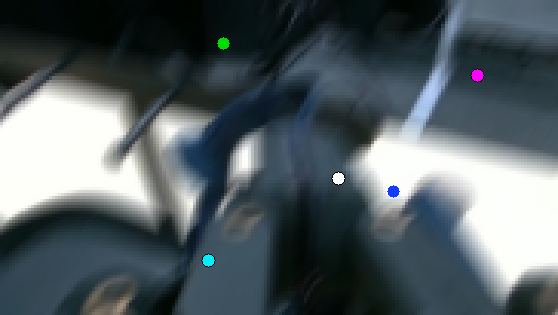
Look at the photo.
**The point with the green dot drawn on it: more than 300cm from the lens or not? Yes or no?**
No.

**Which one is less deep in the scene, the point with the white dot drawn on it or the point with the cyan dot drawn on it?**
The point with the cyan dot drawn on it.

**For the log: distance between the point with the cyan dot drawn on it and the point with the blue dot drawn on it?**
33.0cm.

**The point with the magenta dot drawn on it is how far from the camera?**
164.8cm.

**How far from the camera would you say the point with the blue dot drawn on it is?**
37.2cm.

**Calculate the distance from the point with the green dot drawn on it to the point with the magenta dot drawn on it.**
104.7cm.

